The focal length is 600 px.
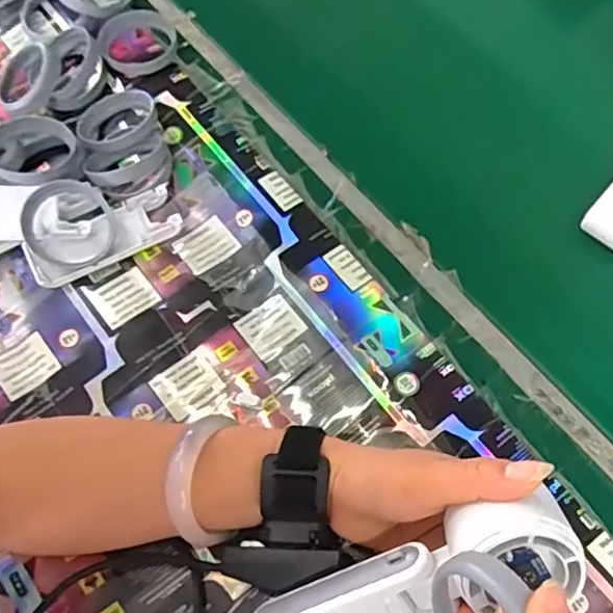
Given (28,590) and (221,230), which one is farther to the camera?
(221,230)

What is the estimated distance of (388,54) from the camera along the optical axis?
1.332 meters

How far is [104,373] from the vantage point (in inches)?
16.25

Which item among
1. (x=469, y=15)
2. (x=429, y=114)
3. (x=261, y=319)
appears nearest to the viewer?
(x=261, y=319)

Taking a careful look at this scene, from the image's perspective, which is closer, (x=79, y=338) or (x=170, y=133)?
(x=79, y=338)

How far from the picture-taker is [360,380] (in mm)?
392

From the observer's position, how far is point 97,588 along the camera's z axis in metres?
0.352

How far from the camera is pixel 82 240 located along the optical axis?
0.459m

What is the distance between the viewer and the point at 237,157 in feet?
1.566

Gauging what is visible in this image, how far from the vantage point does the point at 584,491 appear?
344mm

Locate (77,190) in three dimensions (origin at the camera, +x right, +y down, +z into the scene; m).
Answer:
(-0.158, -0.076, 0.458)

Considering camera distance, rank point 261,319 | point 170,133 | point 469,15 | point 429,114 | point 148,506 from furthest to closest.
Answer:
1. point 429,114
2. point 469,15
3. point 170,133
4. point 261,319
5. point 148,506

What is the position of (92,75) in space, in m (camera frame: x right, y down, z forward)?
(-0.163, -0.174, 0.523)

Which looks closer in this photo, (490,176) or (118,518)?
(118,518)

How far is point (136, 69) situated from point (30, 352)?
23.8 cm

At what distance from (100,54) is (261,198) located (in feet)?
0.595

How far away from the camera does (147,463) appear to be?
32.3cm

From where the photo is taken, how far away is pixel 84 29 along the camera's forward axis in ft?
1.713

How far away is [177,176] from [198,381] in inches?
6.70

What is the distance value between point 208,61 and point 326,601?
43.5 cm

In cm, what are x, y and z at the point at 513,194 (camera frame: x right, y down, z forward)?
(49.1, -25.3, 142.4)

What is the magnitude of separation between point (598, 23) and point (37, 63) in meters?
0.982

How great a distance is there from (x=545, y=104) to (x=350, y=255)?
0.996m
